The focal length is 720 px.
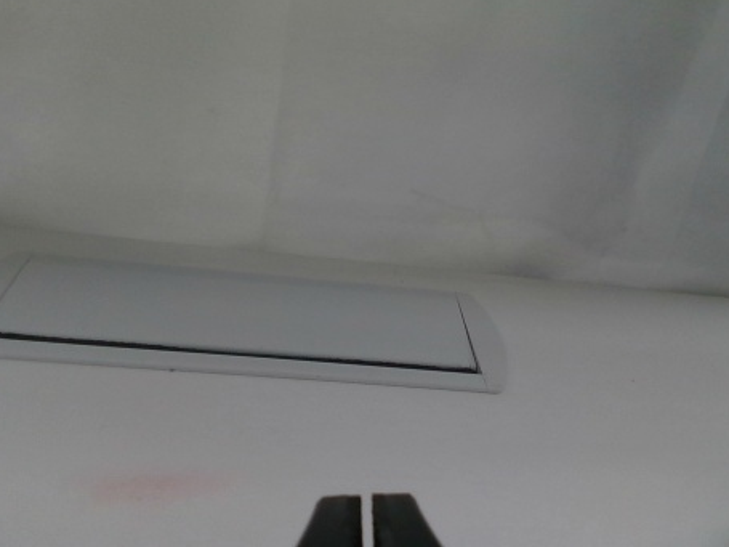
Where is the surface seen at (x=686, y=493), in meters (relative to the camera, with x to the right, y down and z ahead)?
(0.175, 0.120, 0.392)

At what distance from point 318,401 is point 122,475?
0.367 feet

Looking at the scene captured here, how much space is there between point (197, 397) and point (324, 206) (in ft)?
0.637

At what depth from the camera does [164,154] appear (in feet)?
1.717

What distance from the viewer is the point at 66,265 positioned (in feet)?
1.676

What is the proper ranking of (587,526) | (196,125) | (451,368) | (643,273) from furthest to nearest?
(643,273) > (196,125) > (451,368) > (587,526)

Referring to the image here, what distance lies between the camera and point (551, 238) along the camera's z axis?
564 millimetres

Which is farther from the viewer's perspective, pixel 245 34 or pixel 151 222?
pixel 151 222

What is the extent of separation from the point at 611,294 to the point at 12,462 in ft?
1.400

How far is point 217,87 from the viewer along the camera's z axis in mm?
497

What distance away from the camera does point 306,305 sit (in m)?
0.504

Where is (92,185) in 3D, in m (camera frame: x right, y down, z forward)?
(-0.197, -0.064, 0.535)

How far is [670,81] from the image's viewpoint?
1.646 ft

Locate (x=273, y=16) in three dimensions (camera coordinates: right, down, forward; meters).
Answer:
(-0.059, -0.165, 0.470)

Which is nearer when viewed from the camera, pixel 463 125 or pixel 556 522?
pixel 556 522

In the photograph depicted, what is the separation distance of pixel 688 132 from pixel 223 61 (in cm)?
33.6

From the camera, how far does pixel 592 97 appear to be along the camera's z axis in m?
0.502

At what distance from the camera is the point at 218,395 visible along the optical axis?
0.410 meters

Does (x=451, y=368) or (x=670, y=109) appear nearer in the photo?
(x=451, y=368)

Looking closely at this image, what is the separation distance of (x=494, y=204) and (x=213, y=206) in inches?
8.29

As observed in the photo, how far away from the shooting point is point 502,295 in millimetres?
546

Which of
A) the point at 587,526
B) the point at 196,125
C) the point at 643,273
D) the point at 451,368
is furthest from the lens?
the point at 643,273

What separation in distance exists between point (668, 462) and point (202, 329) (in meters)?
0.290
